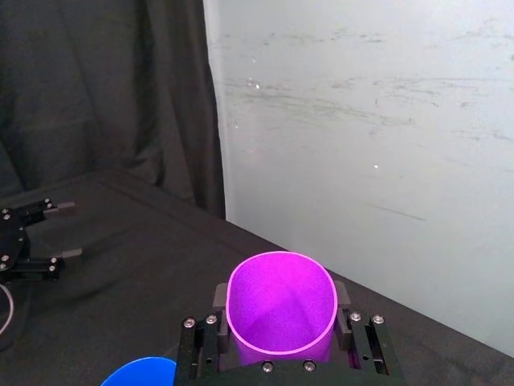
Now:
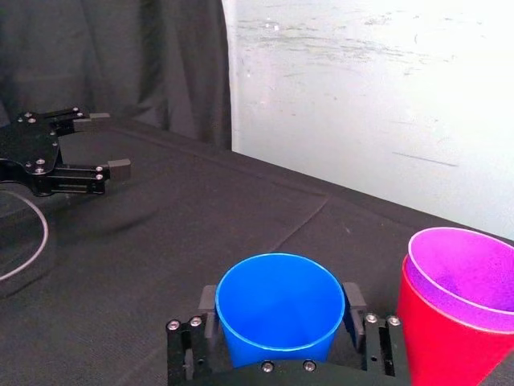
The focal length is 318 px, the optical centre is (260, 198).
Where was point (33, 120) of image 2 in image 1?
[8, 216]
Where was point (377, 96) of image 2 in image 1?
[348, 152]
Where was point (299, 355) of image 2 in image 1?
on the gripper
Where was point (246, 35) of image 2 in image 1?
[232, 92]
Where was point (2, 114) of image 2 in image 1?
[12, 175]
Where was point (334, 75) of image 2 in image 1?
[309, 131]
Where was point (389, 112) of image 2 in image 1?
[359, 167]
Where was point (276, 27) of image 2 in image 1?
[257, 86]
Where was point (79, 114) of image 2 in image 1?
[49, 205]
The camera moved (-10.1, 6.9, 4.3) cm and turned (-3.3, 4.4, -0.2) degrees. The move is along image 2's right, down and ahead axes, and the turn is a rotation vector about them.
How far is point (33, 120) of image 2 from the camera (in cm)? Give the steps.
Same point in image 1: (8, 216)
Lens distortion: small
Without the rotation = (8, 216) rotated by (3.3, -4.4, 0.2) degrees = (-34, 197)
Shift in y = 197 − 120 = 77 px
Pixels from centre = 197 − 198 = -1 px
Depth = (focal length × move down − pixels from centre × move ahead) ÷ shift = (318 × 6.9 − (-1) × 4.3) ÷ 77 = (2194.2 − (-4.3)) ÷ 77 = 2198.5 ÷ 77 = 28.6 cm
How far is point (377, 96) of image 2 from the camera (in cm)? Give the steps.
Same point in image 1: (348, 152)
Lens distortion: small
Without the rotation = (348, 152) rotated by (3.3, -4.4, 0.2) degrees = (323, 134)
Shift in x = 323 − 377 = -54 px
Pixels from centre = 323 − 260 = 63 px
Depth = (focal length × move right − pixels from centre × move ahead) ÷ shift = (318 × (-10.1) − 63 × 4.3) ÷ (-54) = (-3211.8 − 270.9) ÷ (-54) = -3482.7 ÷ (-54) = 64.5 cm
